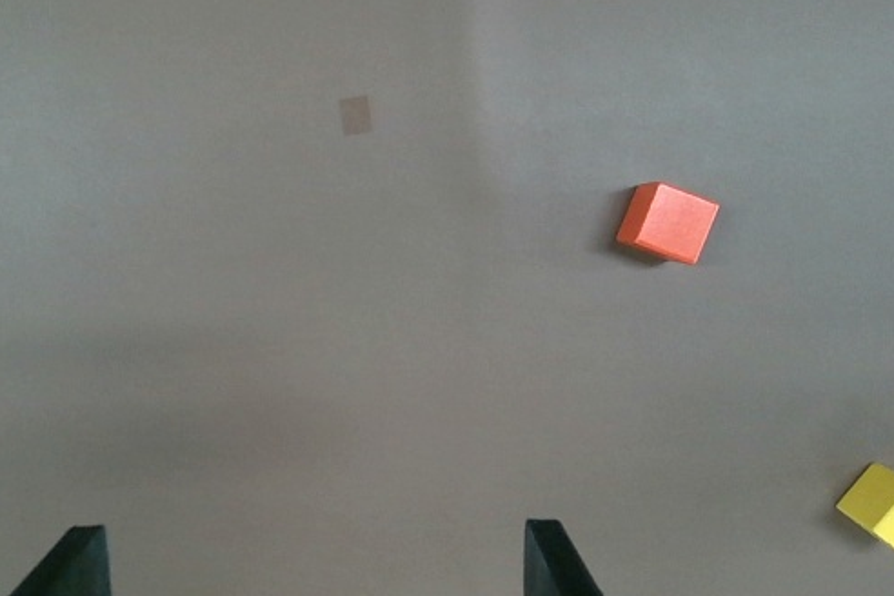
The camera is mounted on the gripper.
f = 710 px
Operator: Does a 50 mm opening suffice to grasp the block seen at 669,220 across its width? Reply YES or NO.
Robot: NO
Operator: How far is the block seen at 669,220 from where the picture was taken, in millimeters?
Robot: 527 mm
